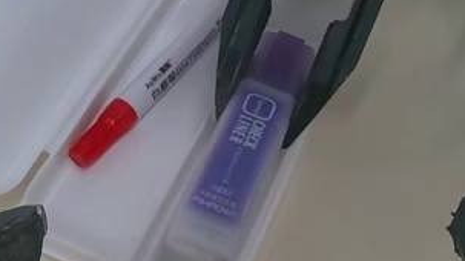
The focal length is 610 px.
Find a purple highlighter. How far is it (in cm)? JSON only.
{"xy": [209, 229], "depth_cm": 22.7}
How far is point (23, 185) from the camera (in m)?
0.255
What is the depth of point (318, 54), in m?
0.237
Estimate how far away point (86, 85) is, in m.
0.267
